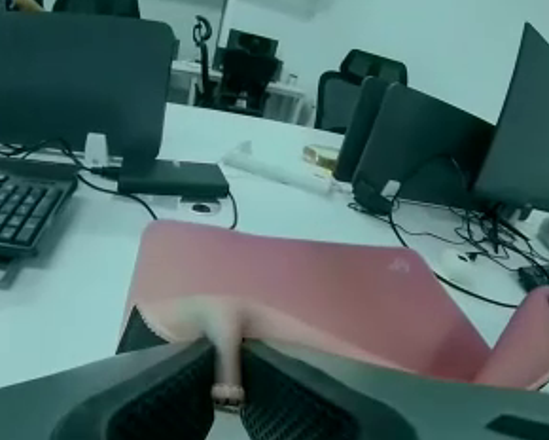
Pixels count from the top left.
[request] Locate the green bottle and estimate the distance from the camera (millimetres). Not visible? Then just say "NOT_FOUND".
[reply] NOT_FOUND
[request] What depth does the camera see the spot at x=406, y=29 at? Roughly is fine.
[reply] 1731 mm
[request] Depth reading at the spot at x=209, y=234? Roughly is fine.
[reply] 363 mm
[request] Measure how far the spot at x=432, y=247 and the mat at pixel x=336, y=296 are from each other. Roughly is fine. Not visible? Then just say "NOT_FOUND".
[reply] 306 mm
